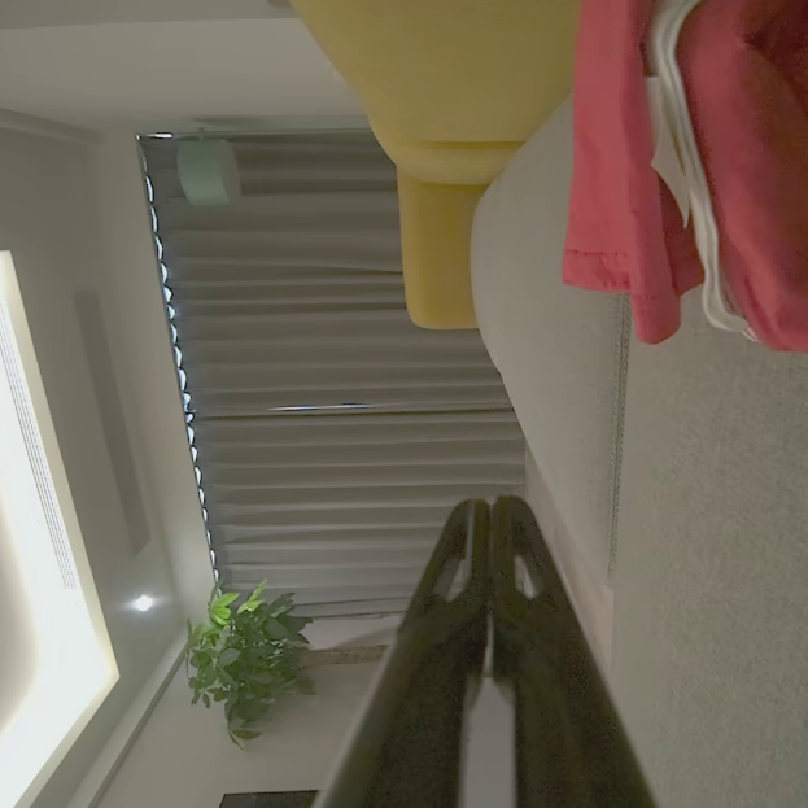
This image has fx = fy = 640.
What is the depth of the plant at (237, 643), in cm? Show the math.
True span ≈ 63.4 cm
Edges: (210, 608), (279, 697)
Span in the image = √((279 − 210)² + (697 − 608)²) = 113 px
Depth = focal length × true span / span in the image = 640 × 63.4 / 113 = 359.1 cm
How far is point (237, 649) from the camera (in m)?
3.50
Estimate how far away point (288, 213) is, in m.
3.52
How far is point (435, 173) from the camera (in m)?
2.04
